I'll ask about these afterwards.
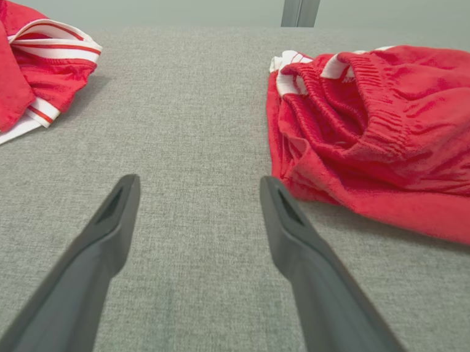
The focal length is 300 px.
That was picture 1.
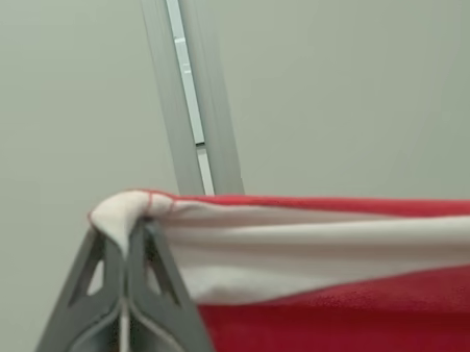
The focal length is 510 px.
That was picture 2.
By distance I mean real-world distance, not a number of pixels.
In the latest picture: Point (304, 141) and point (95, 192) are 27 centimetres apart.
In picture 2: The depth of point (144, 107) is 63 centimetres.
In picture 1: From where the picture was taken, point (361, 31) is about 36 centimetres away.
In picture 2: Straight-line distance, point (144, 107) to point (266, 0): 20 centimetres.
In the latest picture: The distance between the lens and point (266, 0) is 67 centimetres.
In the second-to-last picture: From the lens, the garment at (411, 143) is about 14 centimetres away.
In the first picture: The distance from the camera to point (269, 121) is 22 centimetres.
